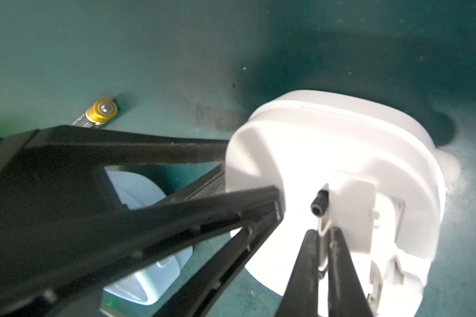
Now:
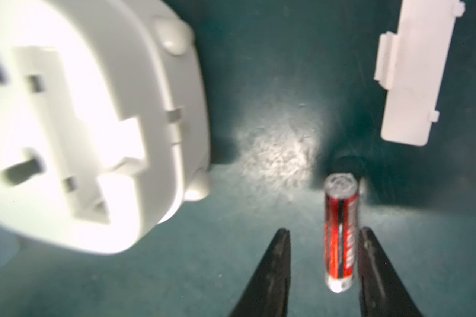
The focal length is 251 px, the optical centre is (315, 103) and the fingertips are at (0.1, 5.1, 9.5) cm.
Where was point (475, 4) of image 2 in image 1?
out of view
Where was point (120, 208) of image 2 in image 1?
[398, 306]
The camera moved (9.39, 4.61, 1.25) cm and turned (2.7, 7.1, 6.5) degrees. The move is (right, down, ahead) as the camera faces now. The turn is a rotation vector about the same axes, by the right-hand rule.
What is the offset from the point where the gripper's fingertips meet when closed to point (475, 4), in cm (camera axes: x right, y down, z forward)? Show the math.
Match in image 1: out of view, so can't triangulate
Depth ≈ 8.2 cm
Right of the camera ≈ 5.2 cm
Down from the camera ≈ -3.0 cm
From the fingertips = (right, down, depth) − fingertips = (5.2, -3.0, 8.2) − (0.1, 5.1, 9.5) = (5.1, -8.1, -1.3) cm
Is that point where the fingertips would close? no
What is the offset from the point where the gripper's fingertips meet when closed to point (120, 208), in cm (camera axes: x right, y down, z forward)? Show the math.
Match in image 1: (398, 306)
Lens distortion: small
Corrected for the turn = (398, 306) rotated by (-2.7, -7.1, -6.5) degrees = (390, 309)
Shift in x = 390 − 120 = 270 px
Pixels from centre = 390 − 315 = 75 px
Depth = (focal length × move right − pixels from centre × move ahead) ÷ shift = (251 × 9.39 − 75 × 1.25) ÷ 270 = (2356.89 − 93.75) ÷ 270 = 2263.14 ÷ 270 = 8.4 cm
Right of the camera ≈ -6.6 cm
Down from the camera ≈ 3.3 cm
From the fingertips = (right, down, depth) − fingertips = (-6.6, 3.3, 8.4) − (0.1, 5.1, 9.5) = (-6.7, -1.8, -1.1) cm
Is that point where the fingertips would close? no
